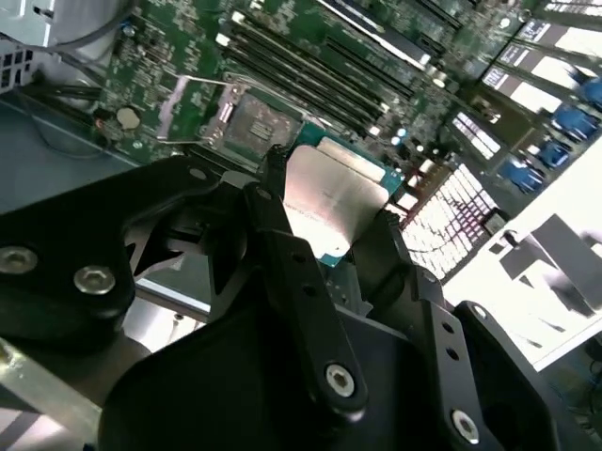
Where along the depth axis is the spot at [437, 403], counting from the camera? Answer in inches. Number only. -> 2.7
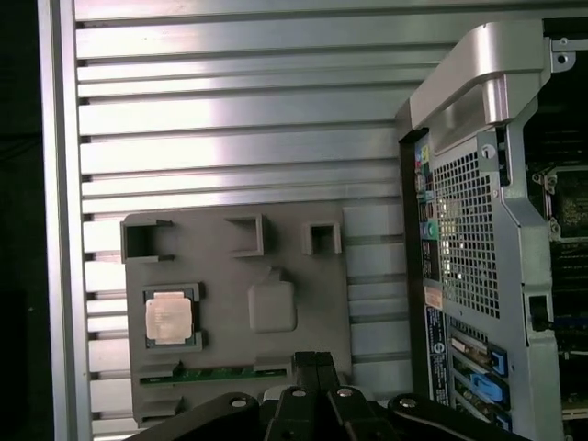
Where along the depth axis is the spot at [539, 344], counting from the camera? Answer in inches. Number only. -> 7.9
